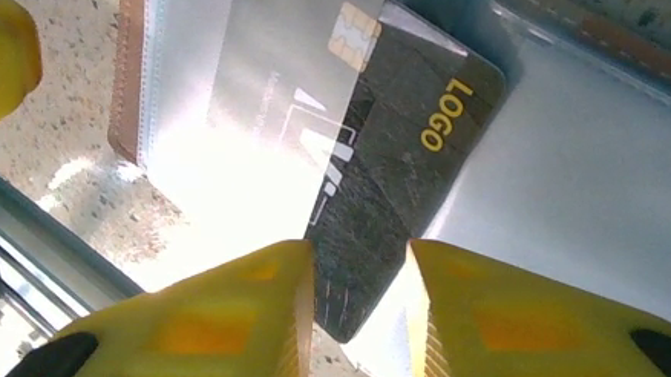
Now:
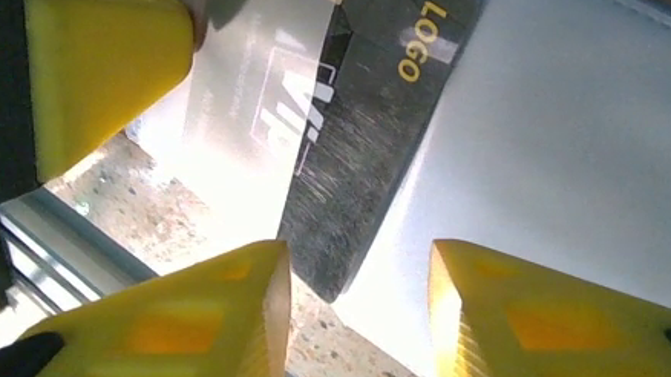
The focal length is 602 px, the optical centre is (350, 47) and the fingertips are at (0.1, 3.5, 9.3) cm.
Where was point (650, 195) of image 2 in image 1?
out of view
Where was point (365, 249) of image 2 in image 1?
[378, 297]
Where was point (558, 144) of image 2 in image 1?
[583, 220]
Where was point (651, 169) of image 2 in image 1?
out of view
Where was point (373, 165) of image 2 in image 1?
[391, 222]
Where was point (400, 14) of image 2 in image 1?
[425, 87]
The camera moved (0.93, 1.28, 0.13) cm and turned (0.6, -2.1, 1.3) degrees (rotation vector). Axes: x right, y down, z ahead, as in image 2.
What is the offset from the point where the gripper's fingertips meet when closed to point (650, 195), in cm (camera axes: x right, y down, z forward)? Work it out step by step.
Same point in image 1: out of view, so can't triangulate
Estimated depth: about 8.7 cm
Right of the camera = (x - centre x) * depth / focal length = (650 - 350) * 8.7 / 602 = 4.3 cm
Down from the camera = (y - centre y) * depth / focal length = (195 - 47) * 8.7 / 602 = 2.1 cm
Offset = (right, down, depth) - fingertips = (4.3, 2.1, 8.7) - (0.1, 3.5, 9.3) = (4.2, -1.4, -0.6) cm
Between the fingers? maybe
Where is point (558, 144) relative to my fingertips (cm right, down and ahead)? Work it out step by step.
Same point in image 1: (583, 220)
Lens distortion: small
Without the rotation = (583, 220) rotated by (-0.6, 2.1, -1.3) degrees = (614, 224)
Disparity in y = 224 - 144 = 80 px
Pixels from centre = 224 - 47 = 177 px
Depth = (focal length * move down - pixels from centre * move ahead) / disparity = (602 * 1.28 - 177 * 0.13) / 80 = (770.56 - 23.01) / 80 = 747.55 / 80 = 9.3 cm
Right of the camera = (x - centre x) * depth / focal length = (558 - 350) * 9.3 / 602 = 3.2 cm
Down from the camera = (y - centre y) * depth / focal length = (144 - 47) * 9.3 / 602 = 1.5 cm
Offset = (right, down, depth) - fingertips = (3.2, 1.5, 9.3) - (0.1, 3.5, 9.3) = (3.1, -2.0, 0.0) cm
Between the fingers? maybe
